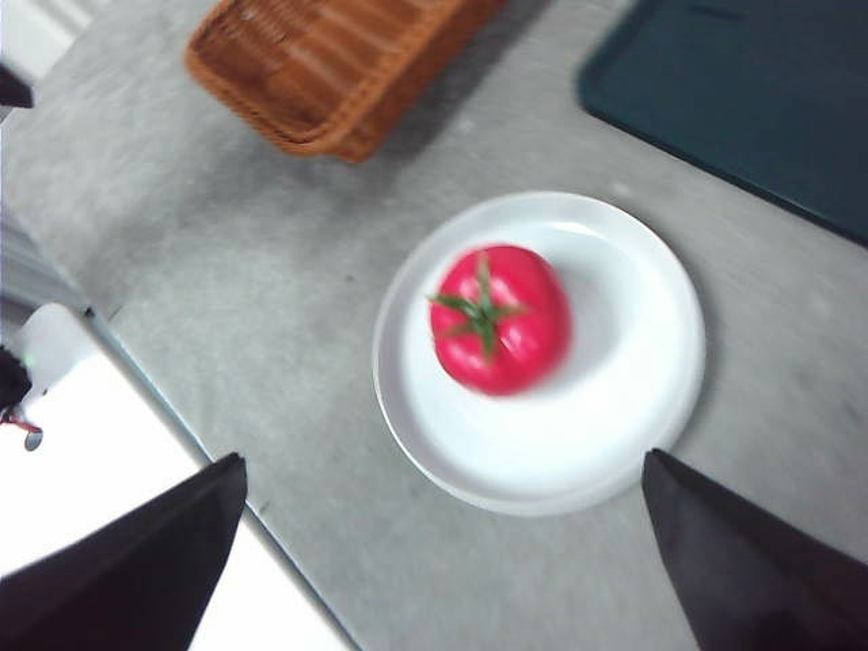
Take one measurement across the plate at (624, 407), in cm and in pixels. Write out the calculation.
Actual size ≈ 18.5 cm
Edge pixels: (420, 470), (656, 235)
Size in the image = √((656 - 420)² + (470 - 235)²) = 333 px
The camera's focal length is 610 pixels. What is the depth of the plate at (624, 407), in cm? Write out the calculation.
Depth = focal length × actual size / size in the image = 610 × 18.5 / 333 = 33.9 cm
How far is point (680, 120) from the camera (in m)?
0.369
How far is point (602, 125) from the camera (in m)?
0.393
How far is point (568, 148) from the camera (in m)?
0.396
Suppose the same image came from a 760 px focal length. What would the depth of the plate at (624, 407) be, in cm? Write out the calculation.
Depth = focal length × actual size / size in the image = 760 × 18.5 / 333 = 42.2 cm
